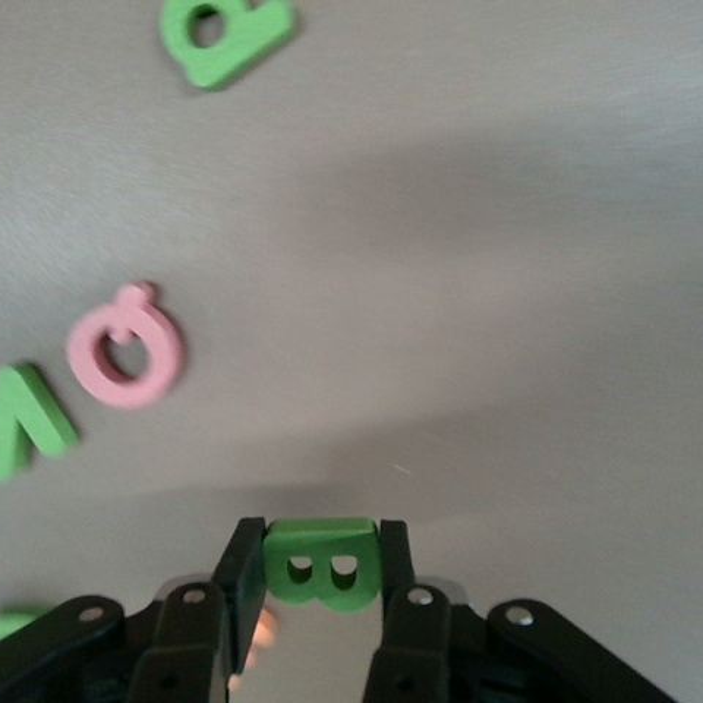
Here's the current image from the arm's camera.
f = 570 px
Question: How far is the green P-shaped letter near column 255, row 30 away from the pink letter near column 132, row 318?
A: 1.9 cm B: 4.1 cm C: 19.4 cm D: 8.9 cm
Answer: D

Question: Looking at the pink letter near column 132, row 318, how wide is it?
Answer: 3.5 cm

